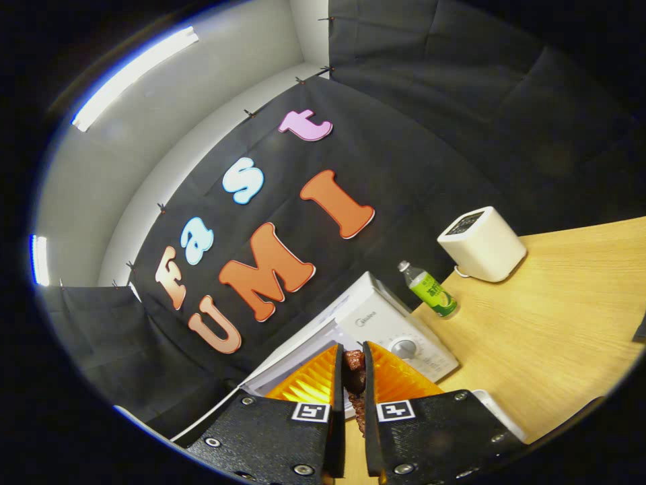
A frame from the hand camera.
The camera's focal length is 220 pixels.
**Question:** How do the surface at x=484, y=168 and the surface at x=179, y=288 compare, which is closer to the camera?
**Answer:** the surface at x=484, y=168

**Question:** Is the surface at x=472, y=312 less than 0.15 m from the camera? Return a boolean.
**Answer:** false

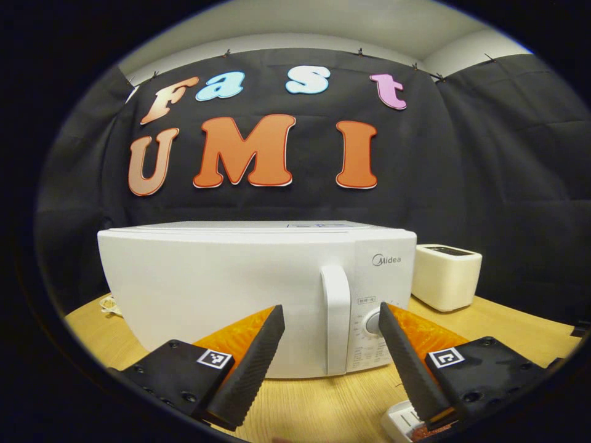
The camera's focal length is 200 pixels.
**Question:** How do the surface at x=263, y=205 and the surface at x=462, y=346 compare, which is closer to the camera?
**Answer:** the surface at x=462, y=346

**Question:** Is the surface at x=449, y=282 less than 0.1 m from the camera? Return a boolean.
**Answer:** false

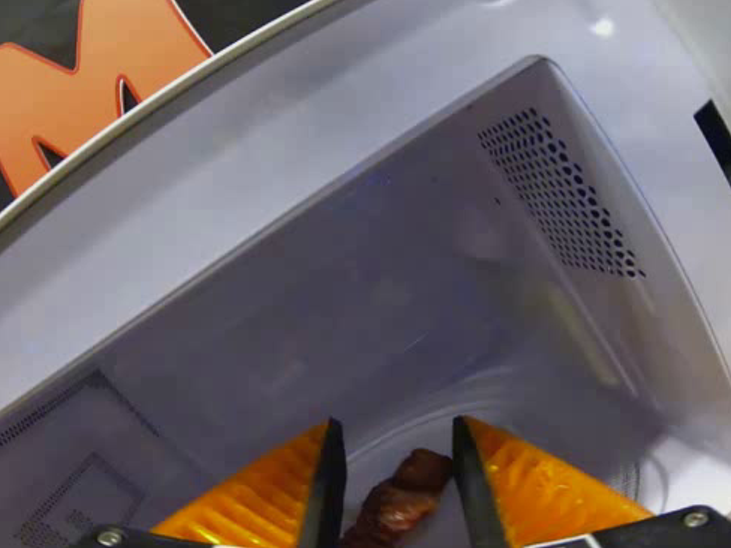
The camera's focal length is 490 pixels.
**Question:** How do the surface at x=80, y=95 and the surface at x=730, y=437 compare, which is closer to the camera?
**Answer:** the surface at x=730, y=437

**Question:** Is the surface at x=20, y=177 less than 1 m from the camera? Return a boolean.
**Answer:** true

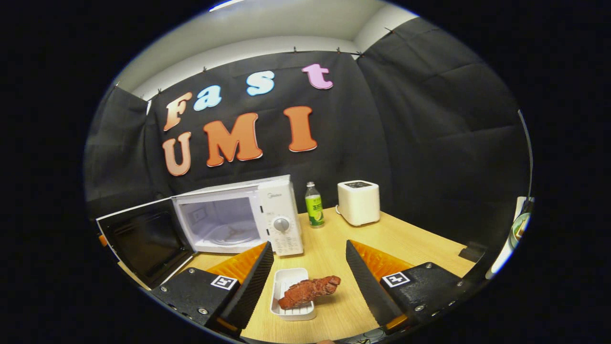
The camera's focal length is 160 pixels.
**Question:** How do the surface at x=349, y=237 and the surface at x=177, y=146 compare, which is closer to the camera?
**Answer:** the surface at x=349, y=237

**Question:** Is the surface at x=200, y=220 less than 0.9 m from the camera? Return a boolean.
**Answer:** true

